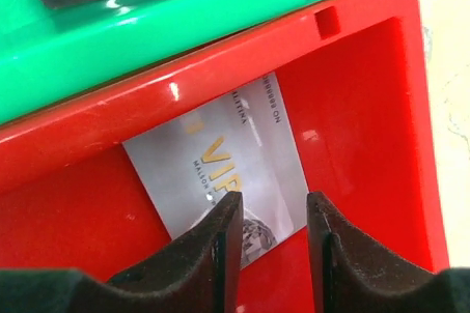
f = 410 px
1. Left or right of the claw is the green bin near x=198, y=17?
Left
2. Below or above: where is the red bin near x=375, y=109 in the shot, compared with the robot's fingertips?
Above
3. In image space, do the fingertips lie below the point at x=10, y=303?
No
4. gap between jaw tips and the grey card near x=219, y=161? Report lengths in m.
0.034 m
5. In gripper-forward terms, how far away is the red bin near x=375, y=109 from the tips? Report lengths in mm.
17 mm
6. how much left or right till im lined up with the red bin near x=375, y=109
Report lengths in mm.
Right: 34 mm
